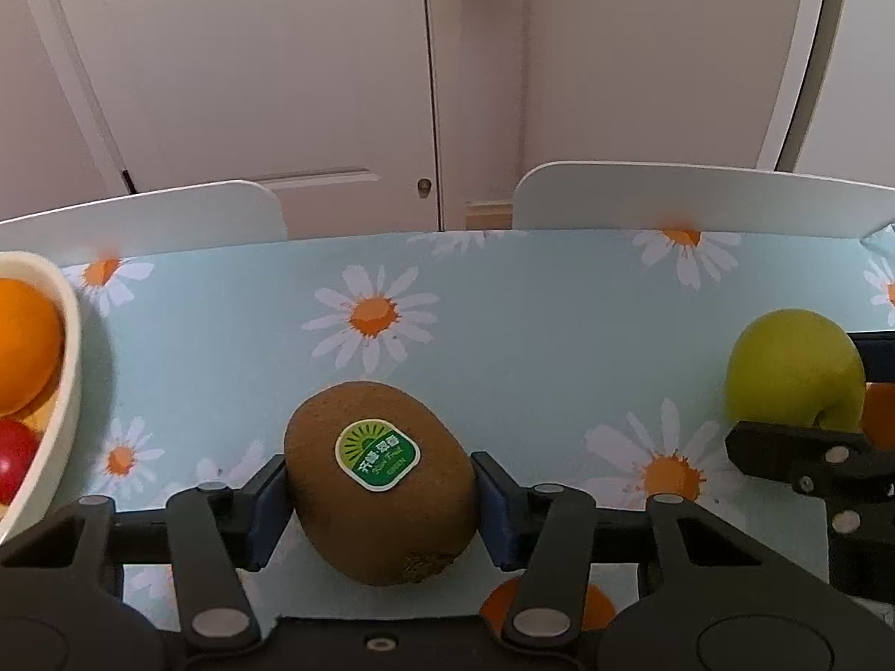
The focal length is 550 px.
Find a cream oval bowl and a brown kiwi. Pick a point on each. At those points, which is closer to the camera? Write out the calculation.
Cream oval bowl: at (61, 414), depth ≈ 16.4 cm
Brown kiwi: at (382, 480), depth ≈ 12.6 cm
Compare the depths: 12.6 < 16.4
Answer: brown kiwi
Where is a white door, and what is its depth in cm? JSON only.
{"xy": [258, 20], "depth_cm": 93.4}
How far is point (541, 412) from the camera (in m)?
0.187
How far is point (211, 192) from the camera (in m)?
0.233
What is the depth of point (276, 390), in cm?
20.4
